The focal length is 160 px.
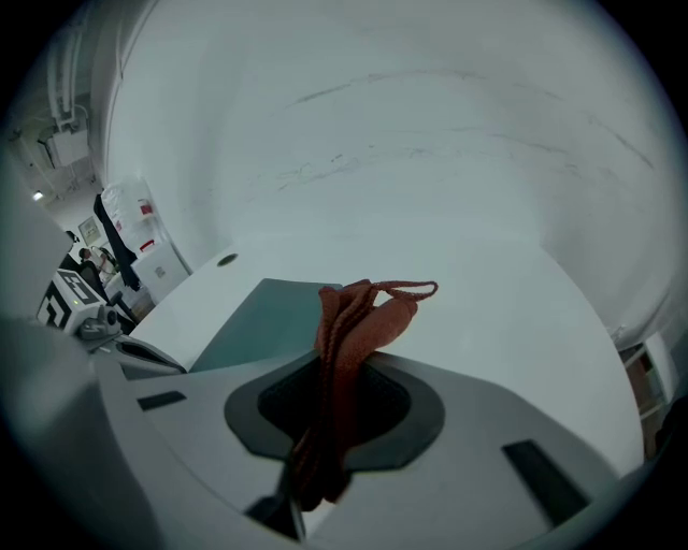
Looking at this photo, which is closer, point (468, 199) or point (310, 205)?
point (468, 199)

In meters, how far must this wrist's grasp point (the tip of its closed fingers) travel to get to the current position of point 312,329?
0.069

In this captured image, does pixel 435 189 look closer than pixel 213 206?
Yes

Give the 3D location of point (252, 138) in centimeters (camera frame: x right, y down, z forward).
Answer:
(-21.7, -31.6, 29.2)

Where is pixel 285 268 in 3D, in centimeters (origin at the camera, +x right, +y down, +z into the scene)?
(-11.5, -0.5, 31.1)

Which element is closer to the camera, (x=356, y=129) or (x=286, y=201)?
(x=356, y=129)

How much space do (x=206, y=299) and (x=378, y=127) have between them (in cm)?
46.8

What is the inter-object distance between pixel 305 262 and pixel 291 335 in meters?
0.171

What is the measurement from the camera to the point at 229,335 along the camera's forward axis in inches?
6.96

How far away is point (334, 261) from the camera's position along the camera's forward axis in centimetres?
29.8

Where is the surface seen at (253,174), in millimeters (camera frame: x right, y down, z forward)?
(-232, -247, 350)

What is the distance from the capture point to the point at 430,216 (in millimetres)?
291

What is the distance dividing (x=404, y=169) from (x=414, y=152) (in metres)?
0.035

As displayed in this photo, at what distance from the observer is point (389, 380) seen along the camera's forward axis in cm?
6.5

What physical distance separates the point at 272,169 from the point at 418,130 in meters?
0.319

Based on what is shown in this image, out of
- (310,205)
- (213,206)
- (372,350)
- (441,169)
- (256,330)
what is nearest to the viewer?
(372,350)

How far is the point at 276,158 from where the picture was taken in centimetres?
31.2

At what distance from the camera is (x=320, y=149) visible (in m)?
0.279

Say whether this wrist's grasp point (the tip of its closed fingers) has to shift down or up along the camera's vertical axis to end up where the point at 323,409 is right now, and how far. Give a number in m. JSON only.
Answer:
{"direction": "down", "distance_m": 0.033}

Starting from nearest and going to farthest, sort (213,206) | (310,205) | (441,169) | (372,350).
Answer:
1. (372,350)
2. (441,169)
3. (310,205)
4. (213,206)

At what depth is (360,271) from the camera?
260mm

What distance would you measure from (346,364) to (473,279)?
221mm

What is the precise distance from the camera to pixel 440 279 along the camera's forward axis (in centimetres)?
21.0

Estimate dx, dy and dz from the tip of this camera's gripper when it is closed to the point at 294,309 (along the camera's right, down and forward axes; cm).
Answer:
(-5.6, -0.3, 9.2)

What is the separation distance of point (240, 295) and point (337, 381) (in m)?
0.264

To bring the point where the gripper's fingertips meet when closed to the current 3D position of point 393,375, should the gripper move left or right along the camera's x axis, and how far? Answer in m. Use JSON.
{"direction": "right", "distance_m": 0.031}

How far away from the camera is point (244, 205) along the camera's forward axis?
416 mm
